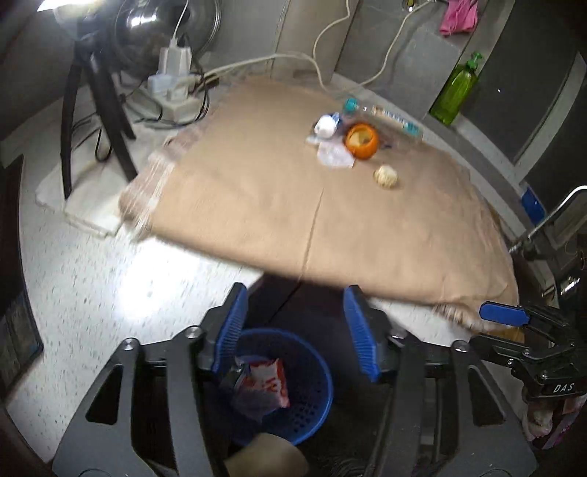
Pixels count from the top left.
The z-distance from the camera to the red-and-white snack wrapper at (268,378) is 50.3 centimeters.
Seen from the camera, the tan cloth at (294,206) lies at a depth of 23.9 centimeters.
The camera sees point (431,319) at a depth of 21.5 centimeters.
Out of point (163,326) and point (295,93), closest to the camera is point (163,326).
Between point (440,313) and point (234,317), the one more in the foreground is point (234,317).
Straight-line distance, the red-and-white snack wrapper at (268,378) to the tan cloth at (294,206): 49.1 centimeters.
